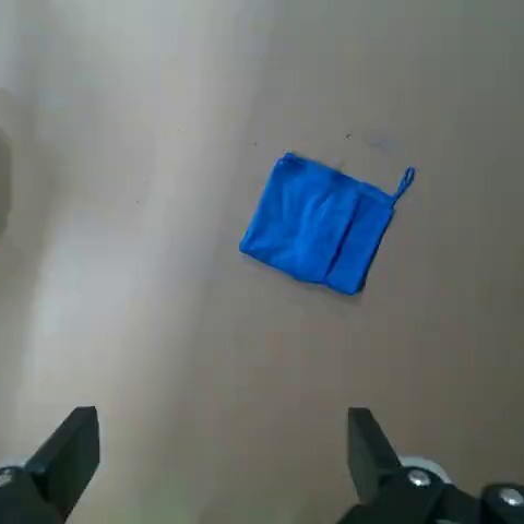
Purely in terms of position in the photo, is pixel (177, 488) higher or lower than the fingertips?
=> lower
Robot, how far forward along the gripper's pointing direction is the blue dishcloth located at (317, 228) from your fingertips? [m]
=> around 0.417 metres
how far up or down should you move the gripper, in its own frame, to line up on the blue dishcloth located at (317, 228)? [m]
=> up by 0.054 metres
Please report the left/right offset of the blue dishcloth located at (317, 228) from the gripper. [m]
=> right by 0.097 metres
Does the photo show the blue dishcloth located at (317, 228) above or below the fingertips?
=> above
